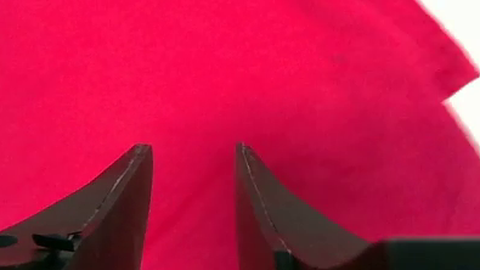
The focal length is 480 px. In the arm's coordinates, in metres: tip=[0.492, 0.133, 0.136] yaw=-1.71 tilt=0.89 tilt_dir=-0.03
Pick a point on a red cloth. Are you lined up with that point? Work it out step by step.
Red cloth: pixel (5, 48)
Spot straight below the gripper: (229, 134)
Offset right in the image ≈ -0.131 m
Offset up in the image ≈ 0.049 m
Image right, in the arm's axes = (cos(yaw), sin(yaw)) = (cos(-1.71), sin(-1.71)) = (-0.139, -0.990)
Image up, in the arm's axes = (-sin(yaw), cos(yaw)) = (0.990, -0.139)
Move = offset right · image right + offset up · image up = -0.131 · (-0.139, -0.990) + 0.049 · (0.990, -0.139) = (0.067, 0.123) m
Target = tip + move = (0.492, 0.133) + (0.067, 0.123) = (0.559, 0.256) m
Distance to move = √(0.067² + 0.123²) = 0.140 m
Lined up (within 0.02 m)? 0.140 ≥ 0.02, so no
